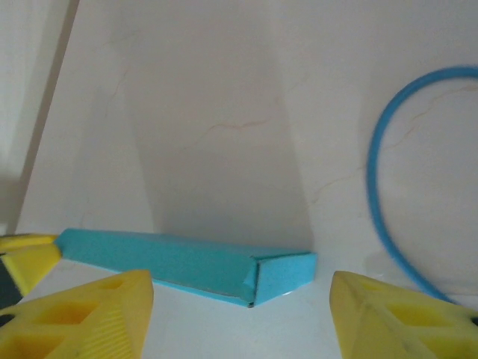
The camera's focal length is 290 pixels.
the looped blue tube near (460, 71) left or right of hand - Right
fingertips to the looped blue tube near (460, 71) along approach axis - 19 centimeters
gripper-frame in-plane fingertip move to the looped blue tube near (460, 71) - 18 centimeters to the right, then 4 centimeters up
